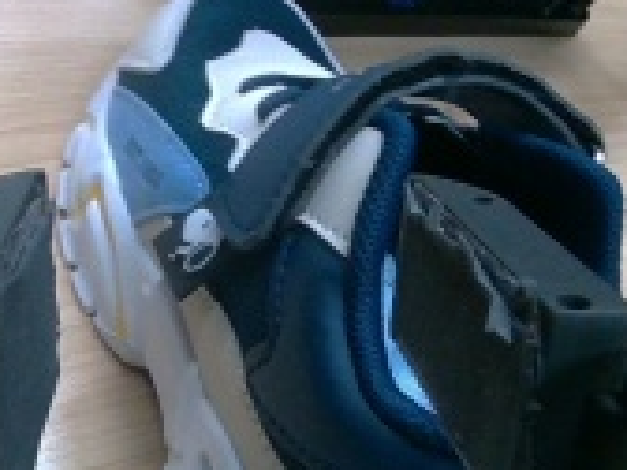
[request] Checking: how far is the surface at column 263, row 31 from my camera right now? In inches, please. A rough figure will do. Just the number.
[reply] 9
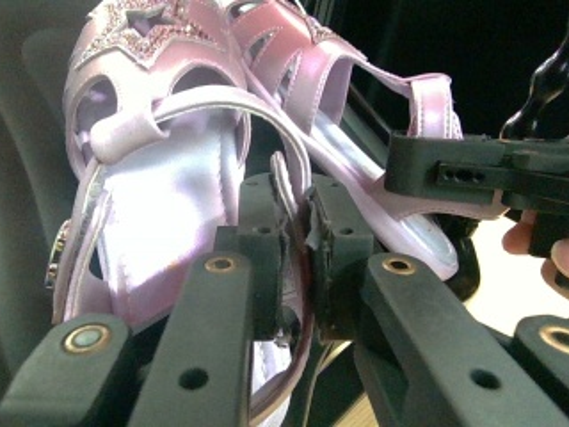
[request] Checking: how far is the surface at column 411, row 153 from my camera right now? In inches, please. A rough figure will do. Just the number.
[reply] 6
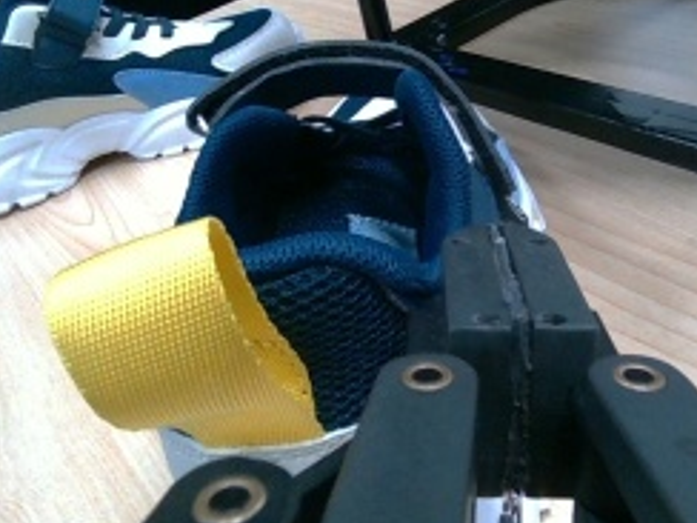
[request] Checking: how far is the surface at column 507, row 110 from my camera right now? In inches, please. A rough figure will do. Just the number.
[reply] 12
